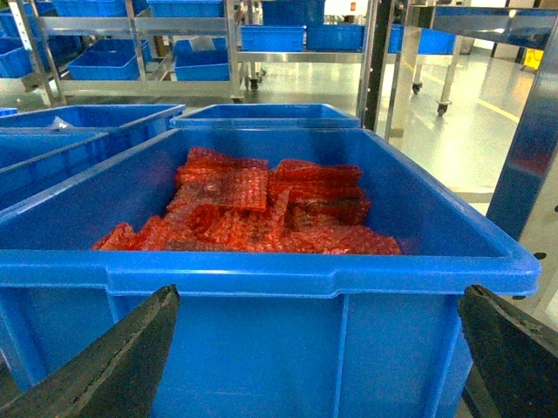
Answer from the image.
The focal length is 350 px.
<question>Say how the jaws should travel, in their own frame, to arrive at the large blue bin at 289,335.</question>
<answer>left 0.7 cm, down 9.9 cm, forward 7.1 cm</answer>
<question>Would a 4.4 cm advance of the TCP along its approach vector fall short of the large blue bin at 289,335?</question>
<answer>yep</answer>
